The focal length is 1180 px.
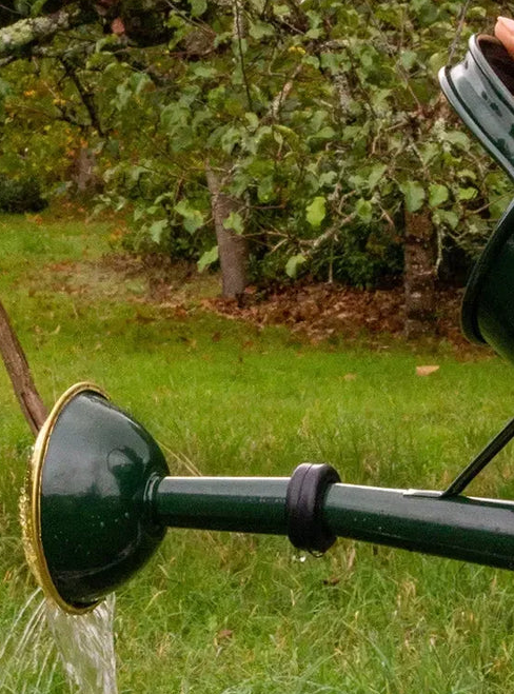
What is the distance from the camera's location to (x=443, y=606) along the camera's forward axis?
3954 millimetres

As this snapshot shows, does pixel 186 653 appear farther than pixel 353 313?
No

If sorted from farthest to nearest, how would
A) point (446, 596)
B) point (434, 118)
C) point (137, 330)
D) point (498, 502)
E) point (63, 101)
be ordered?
point (137, 330)
point (63, 101)
point (446, 596)
point (434, 118)
point (498, 502)

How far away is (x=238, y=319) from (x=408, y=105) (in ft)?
26.5

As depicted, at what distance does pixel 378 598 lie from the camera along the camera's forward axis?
4.15m

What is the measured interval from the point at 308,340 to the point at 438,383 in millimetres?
2266

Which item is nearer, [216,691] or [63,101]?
[216,691]

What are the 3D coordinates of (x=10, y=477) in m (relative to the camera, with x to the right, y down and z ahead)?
(-1.09, 0.58, 5.24)

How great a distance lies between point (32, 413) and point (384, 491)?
404 cm

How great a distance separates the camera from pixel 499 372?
30.3 ft

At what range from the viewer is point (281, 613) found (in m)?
4.09

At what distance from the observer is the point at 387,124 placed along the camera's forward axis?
335 cm

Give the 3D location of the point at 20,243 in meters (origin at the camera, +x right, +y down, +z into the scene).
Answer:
(-3.30, -1.44, 16.34)

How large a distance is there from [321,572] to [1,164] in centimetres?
251

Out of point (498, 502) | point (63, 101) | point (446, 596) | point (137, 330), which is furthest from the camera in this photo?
point (137, 330)

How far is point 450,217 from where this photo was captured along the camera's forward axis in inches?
127

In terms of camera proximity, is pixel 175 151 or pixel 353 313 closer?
pixel 175 151

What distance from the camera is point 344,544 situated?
4.50m

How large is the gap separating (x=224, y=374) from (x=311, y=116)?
17.7 ft

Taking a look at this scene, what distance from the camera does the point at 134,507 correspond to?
94 cm

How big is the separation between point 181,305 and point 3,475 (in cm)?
721

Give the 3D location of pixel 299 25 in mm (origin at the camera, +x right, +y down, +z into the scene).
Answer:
(138, -1025, 3727)

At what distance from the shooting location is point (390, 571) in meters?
4.32
